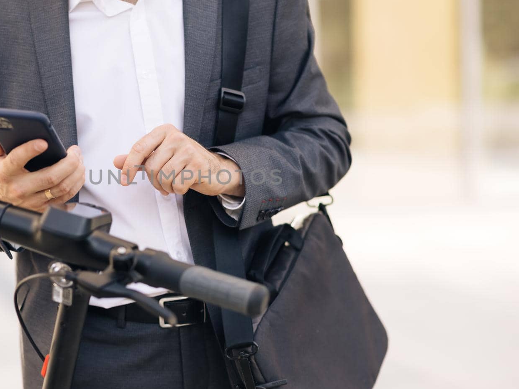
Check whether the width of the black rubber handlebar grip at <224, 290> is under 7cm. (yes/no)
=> yes
